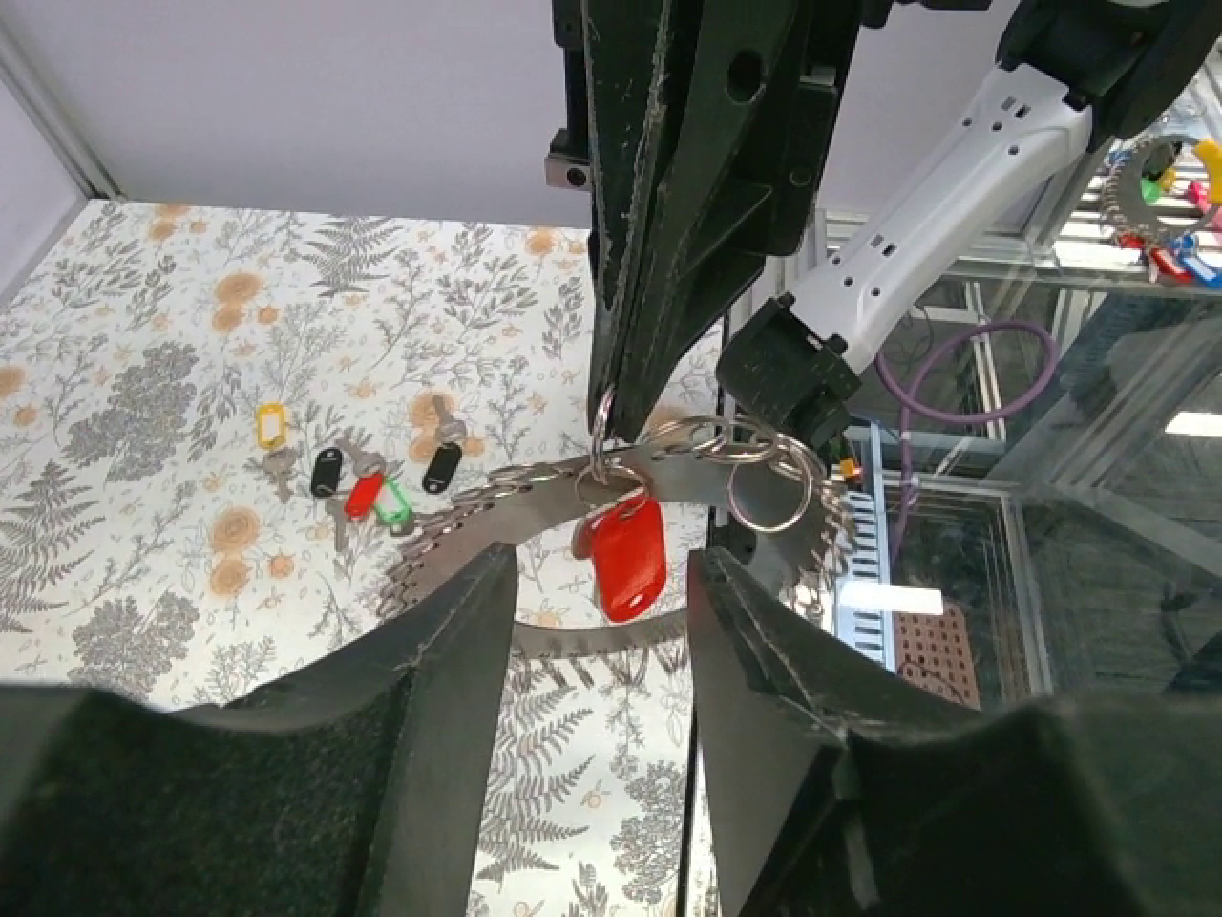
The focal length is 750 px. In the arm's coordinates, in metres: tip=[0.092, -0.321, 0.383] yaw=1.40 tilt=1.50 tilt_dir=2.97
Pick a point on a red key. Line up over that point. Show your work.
Red key: pixel (625, 551)
Where the gripper would land: (610, 855)
Error right in the picture: about 0.006 m
Error up in the picture: about 0.021 m
Picture right, in the arm's axes = (cos(yaw), sin(yaw)) = (cos(1.40), sin(1.40)) = (0.170, 0.985)
Picture up, in the arm's axes = (-sin(yaw), cos(yaw)) = (-0.985, 0.170)
Move = error right * picture right + error up * picture up = 0.006 * (0.170, 0.985) + 0.021 * (-0.985, 0.170) = (-0.020, 0.009) m
Target = tip + move = (0.092, -0.321) + (-0.020, 0.009) = (0.072, -0.312) m
Distance to move = sqrt((-0.020)^2 + 0.009^2) = 0.022 m
Lined up already (within 0.02 m)? 0.022 >= 0.02, so no
